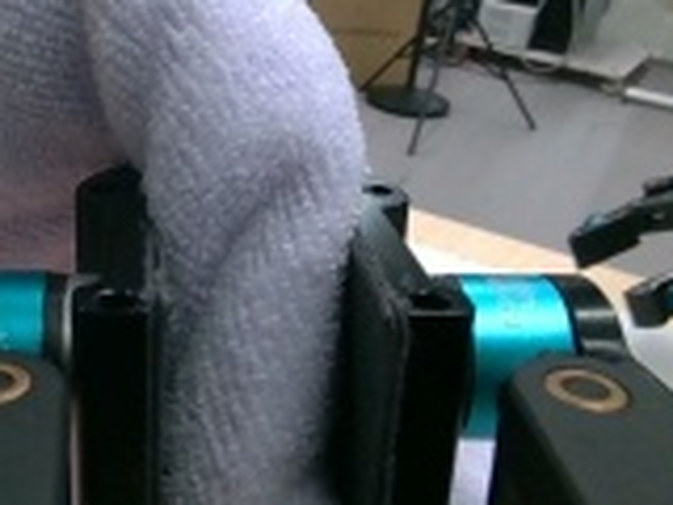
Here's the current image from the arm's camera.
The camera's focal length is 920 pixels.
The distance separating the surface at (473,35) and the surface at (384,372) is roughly 3.46 m.
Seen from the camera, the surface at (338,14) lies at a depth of 2.98 m.
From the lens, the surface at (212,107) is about 0.09 m away.
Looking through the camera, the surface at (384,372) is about 0.08 m away.
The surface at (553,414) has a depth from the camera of 0.07 m.
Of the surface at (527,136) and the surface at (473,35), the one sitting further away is the surface at (473,35).
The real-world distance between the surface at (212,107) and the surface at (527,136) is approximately 2.91 m.
